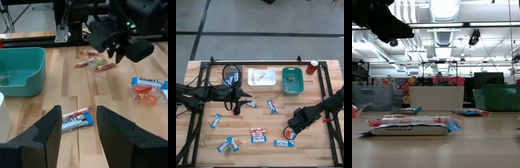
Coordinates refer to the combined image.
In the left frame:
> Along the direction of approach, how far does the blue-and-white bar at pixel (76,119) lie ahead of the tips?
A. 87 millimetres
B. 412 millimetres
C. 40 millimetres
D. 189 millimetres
D. 189 millimetres
